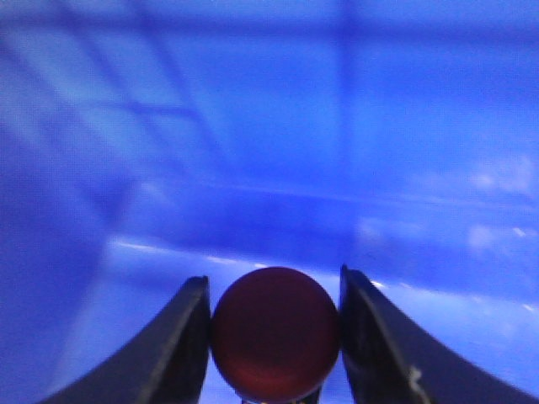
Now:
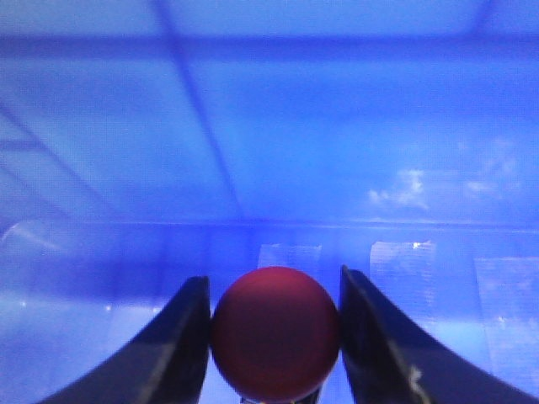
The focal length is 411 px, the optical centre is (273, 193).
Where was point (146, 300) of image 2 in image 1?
[242, 253]
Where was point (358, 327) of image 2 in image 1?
on the gripper
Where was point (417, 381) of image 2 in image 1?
on the gripper
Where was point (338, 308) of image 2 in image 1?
on the gripper
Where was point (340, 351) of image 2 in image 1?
on the gripper
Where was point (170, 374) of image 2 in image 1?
on the gripper
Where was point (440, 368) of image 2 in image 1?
on the gripper
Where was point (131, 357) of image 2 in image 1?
on the gripper
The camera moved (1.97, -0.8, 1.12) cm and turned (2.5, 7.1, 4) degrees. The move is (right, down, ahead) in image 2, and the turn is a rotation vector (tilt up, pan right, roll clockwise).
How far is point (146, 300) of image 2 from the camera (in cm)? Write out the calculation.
Same point in image 1: (242, 253)
Lens distortion: small
Without the rotation = (242, 253) rotated by (-2.5, -7.1, -4) degrees = (195, 276)
Disparity in x = 195 - 146 = 49 px
Pixels from centre = 195 - 273 = -78 px
Depth = (focal length * move right - pixels from centre * move ahead) / disparity = (411 * 1.97 - (-78) * 1.12) / 49 = (809.67 - (-87.36)) / 49 = 897.03 / 49 = 18.3 cm
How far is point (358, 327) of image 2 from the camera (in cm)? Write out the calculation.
Same point in image 1: it moves with the camera, so can't triangulate
Depth ≈ 9.5 cm
